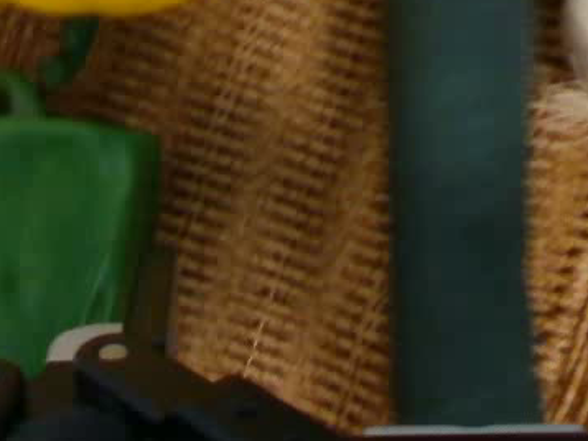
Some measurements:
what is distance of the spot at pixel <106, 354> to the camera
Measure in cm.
13.8 cm
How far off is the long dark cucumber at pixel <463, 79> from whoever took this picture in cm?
24.7 cm
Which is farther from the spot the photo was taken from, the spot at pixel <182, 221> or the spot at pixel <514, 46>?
the spot at pixel <182, 221>
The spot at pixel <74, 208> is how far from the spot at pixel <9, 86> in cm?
4.7 cm
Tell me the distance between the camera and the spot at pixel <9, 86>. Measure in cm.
25.8 cm
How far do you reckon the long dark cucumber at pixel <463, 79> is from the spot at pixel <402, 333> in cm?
6.6 cm
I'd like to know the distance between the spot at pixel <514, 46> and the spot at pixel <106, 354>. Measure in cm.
14.9 cm
